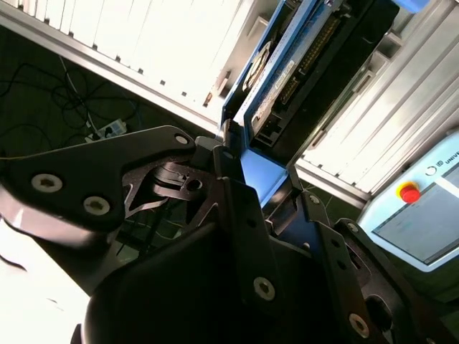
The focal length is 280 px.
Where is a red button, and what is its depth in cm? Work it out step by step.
Location: (409, 192)
Endpoints: (403, 188), (416, 201)
Apparent span = √((416 − 403)² + (201 − 188)²) = 18 px
Actual span ≈ 3.2 cm
Distance = focal length × actual span ÷ apparent span = 280 × 3.2 ÷ 18 = 49.8 cm
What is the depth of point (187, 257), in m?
0.073
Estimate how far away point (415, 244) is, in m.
0.570
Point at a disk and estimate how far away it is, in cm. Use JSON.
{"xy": [301, 64], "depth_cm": 12.4}
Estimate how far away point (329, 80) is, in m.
0.121
